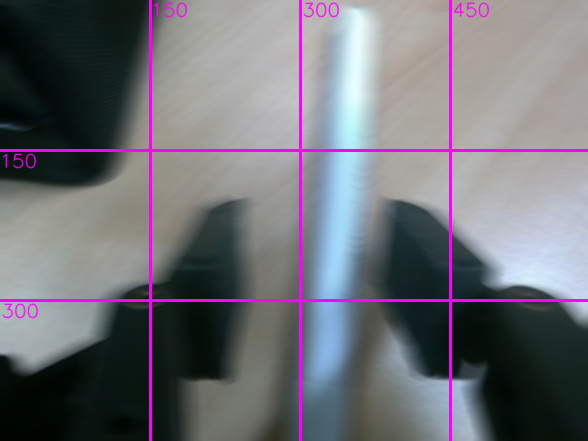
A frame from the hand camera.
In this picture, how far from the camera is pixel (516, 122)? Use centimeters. 13.3 centimeters
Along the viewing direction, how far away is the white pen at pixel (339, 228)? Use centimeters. 10.7 centimeters
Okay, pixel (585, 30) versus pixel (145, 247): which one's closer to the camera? Pixel (145, 247)
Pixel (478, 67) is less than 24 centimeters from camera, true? Yes
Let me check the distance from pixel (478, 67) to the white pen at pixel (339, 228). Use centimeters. 8.4 centimeters
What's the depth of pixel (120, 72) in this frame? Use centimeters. 11.0 centimeters
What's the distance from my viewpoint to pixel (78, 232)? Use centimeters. 11.2 centimeters
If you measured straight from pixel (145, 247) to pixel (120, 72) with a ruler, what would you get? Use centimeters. 5.0 centimeters
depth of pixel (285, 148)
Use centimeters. 12.5 centimeters
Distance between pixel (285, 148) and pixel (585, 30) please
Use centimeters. 12.2 centimeters
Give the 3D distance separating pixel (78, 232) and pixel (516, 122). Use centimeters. 14.2 centimeters
